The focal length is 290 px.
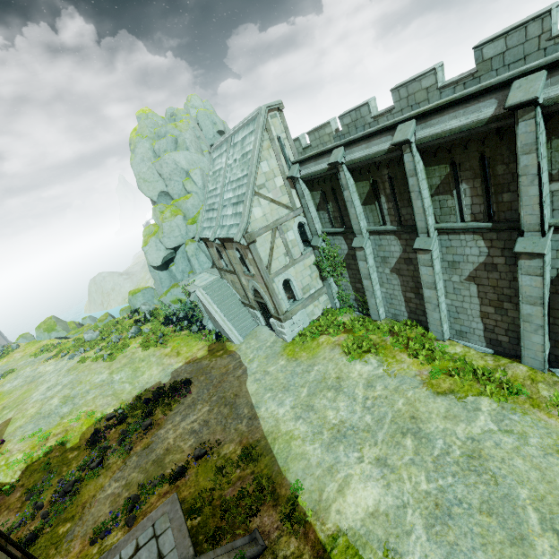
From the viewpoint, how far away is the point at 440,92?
1277 centimetres

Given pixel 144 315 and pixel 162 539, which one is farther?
pixel 144 315

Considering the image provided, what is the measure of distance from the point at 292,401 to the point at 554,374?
10543 millimetres

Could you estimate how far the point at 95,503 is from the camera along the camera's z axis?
1322 centimetres

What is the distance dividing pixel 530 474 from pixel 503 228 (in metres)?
7.66

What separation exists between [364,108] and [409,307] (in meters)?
11.2

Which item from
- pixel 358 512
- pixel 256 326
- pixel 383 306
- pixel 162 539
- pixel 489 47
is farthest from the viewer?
pixel 256 326

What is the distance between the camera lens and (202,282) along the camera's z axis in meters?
25.6

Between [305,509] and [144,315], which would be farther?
[144,315]

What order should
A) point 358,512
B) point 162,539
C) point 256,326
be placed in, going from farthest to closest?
point 256,326, point 162,539, point 358,512

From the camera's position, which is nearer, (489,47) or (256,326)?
(489,47)

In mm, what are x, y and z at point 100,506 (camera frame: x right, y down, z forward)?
(-8128, 10310, 12969)

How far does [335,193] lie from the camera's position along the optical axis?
16118 millimetres

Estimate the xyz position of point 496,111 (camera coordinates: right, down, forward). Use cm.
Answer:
(653, -506, 865)

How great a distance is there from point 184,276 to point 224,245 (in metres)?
13.0

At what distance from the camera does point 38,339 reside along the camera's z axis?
3977cm

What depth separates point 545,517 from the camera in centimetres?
719

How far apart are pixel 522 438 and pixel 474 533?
3432 mm

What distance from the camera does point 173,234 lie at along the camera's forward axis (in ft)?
95.1

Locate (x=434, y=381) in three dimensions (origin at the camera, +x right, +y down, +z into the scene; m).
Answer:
(6.39, 4.21, 11.84)

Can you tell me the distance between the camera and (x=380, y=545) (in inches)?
311

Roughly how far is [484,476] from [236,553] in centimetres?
791

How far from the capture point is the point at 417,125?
423 inches
